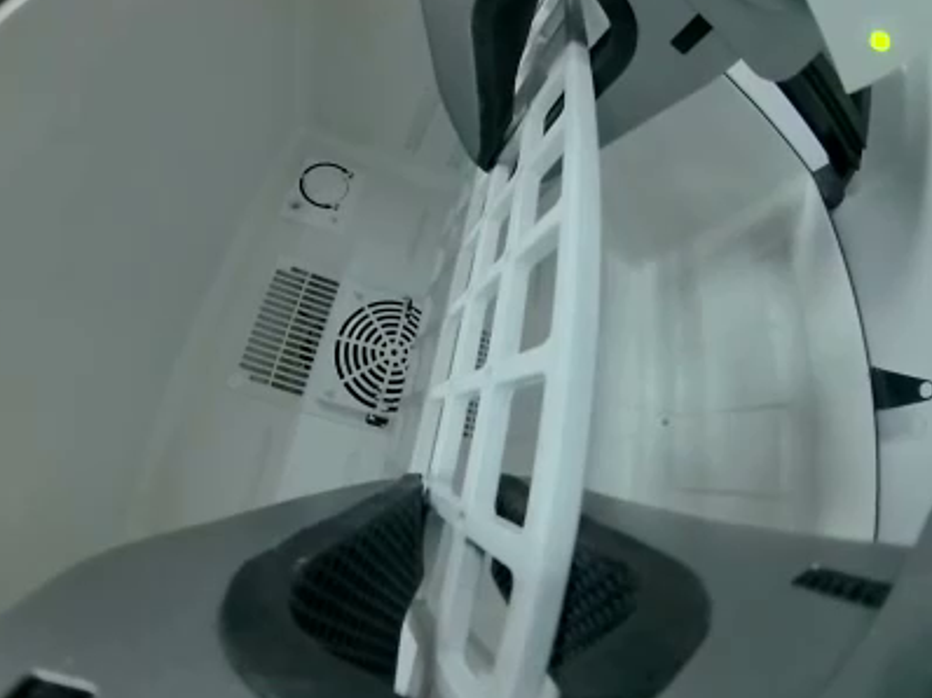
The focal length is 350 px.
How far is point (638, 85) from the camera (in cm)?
9.2
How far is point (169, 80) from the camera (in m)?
0.109
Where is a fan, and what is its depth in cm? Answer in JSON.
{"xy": [380, 359], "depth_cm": 25.3}
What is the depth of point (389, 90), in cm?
24.4
